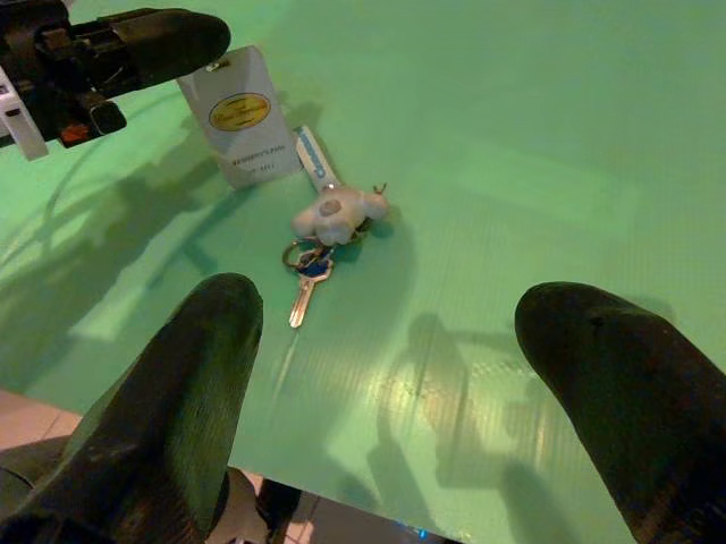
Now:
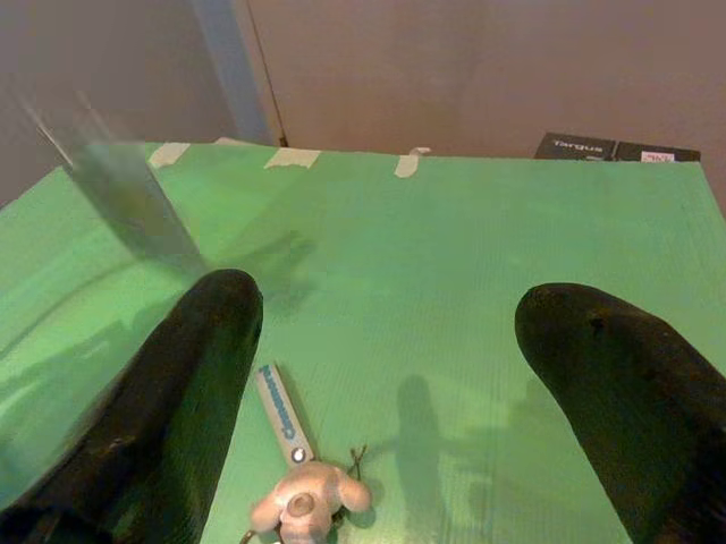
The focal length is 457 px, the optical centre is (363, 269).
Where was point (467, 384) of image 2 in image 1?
[477, 134]
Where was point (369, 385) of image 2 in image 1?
[389, 139]
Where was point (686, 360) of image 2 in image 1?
on the gripper
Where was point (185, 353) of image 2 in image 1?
on the gripper
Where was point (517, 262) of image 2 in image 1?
[536, 34]
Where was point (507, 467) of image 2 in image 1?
[505, 190]
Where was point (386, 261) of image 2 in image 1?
[408, 41]
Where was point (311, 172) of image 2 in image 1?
out of view
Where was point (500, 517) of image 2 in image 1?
[495, 223]
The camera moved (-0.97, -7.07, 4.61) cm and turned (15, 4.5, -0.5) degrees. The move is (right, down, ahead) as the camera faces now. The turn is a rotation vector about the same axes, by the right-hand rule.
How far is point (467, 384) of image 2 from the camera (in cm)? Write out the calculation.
In image 1: (477, 134)
Lens distortion: small
Without the rotation = (477, 134) rotated by (-15, -4.5, 0.5) degrees = (436, 259)
Shift in y = 259 - 384 = -125 px
Pixels from centre = 259 - 269 = -10 px
Depth = (focal length * move down - pixels from centre * move ahead) / shift = (457 * (-7.07) - (-10) * 4.61) / (-125) = (-3230.99 - (-46.1)) / (-125) = -3184.89 / (-125) = 25.5 cm
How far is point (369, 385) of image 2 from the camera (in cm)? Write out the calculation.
In image 1: (389, 139)
Lens distortion: small
Without the rotation = (389, 139) rotated by (-15, -4.5, 0.5) degrees = (353, 262)
Shift in y = 262 - 385 = -123 px
Pixels from centre = 262 - 269 = -7 px
Depth = (focal length * move down - pixels from centre * move ahead) / shift = (457 * (-7.07) - (-7) * 4.61) / (-123) = (-3230.99 - (-32.27)) / (-123) = -3198.72 / (-123) = 26.0 cm
